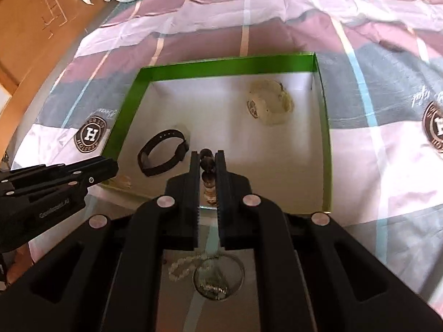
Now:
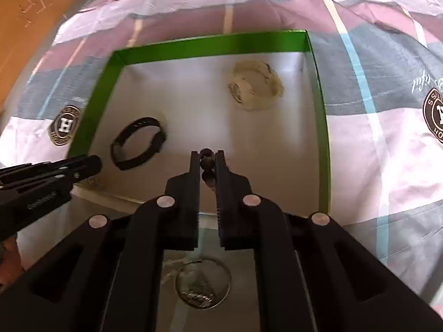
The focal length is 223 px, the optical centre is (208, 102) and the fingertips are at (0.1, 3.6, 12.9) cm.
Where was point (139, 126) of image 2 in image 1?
[164, 137]
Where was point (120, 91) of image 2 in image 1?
[146, 105]
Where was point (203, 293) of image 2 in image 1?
[218, 286]
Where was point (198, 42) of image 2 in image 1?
[218, 63]
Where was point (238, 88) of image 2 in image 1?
[255, 105]
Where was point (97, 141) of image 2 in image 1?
[125, 150]
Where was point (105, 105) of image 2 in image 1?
[132, 117]
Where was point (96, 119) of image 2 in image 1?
[124, 131]
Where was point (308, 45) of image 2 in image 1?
[316, 66]
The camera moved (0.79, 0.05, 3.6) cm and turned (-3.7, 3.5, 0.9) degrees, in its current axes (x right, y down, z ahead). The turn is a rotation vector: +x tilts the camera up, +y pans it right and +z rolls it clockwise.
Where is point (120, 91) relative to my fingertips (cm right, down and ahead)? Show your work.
In image 1: (146, 105)
Lens distortion: too large to triangulate
Estimated depth ≈ 32.9 cm
Right of the camera ≈ -13.7 cm
Down from the camera ≈ -1.7 cm
Offset = (right, down, depth) - fingertips = (-13.7, -1.7, 32.9) - (0.1, 3.6, 12.9) = (-13.8, -5.3, 20.0) cm
Is that point where the fingertips would close? no
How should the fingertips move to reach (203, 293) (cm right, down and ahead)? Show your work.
In image 1: (218, 286)
Lens distortion: too large to triangulate
Estimated depth ≈ 16.6 cm
Right of the camera ≈ -0.5 cm
Down from the camera ≈ 19.6 cm
Offset = (right, down, depth) - fingertips = (-0.5, 19.6, 16.6) - (0.1, 3.6, 12.9) = (-0.6, 16.0, 3.7) cm
Is that point where the fingertips would close? no
